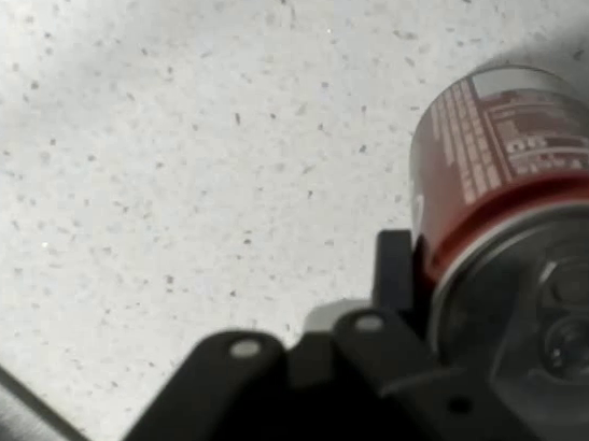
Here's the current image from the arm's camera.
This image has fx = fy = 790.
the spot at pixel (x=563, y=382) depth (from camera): 14.3 centimeters
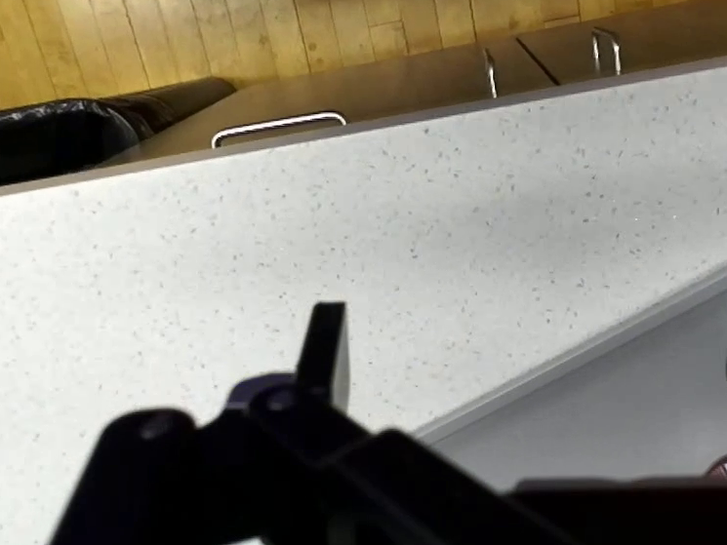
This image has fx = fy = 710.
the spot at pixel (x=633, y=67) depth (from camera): 55.1 centimeters
